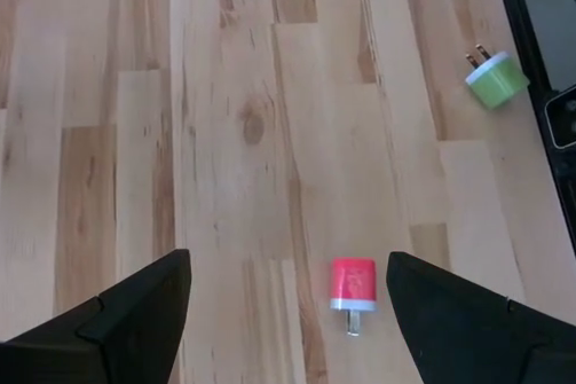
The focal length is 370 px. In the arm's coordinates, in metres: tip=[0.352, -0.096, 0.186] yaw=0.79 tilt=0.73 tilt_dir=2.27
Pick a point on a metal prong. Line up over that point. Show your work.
Metal prong: at (350, 321)
Where the gripper would land: (252, 322)
Offset right in the picture ~ 0.074 m
Offset up in the picture ~ 0.001 m
Picture right, in the arm's axes = (cos(yaw), sin(yaw)) = (cos(0.79), sin(0.79)) = (0.704, 0.710)
Picture up, in the arm's axes = (-sin(yaw), cos(yaw)) = (-0.710, 0.704)
Move = offset right * picture right + offset up * picture up = 0.074 * (0.704, 0.710) + 0.001 * (-0.710, 0.704) = (0.051, 0.053) m
New position = tip + move = (0.352, -0.096) + (0.051, 0.053) = (0.403, -0.043) m
Length of the move = sqrt(0.051**2 + 0.053**2) = 0.074 m
Already lined up (within 0.02 m)? 0.074 >= 0.02, so no
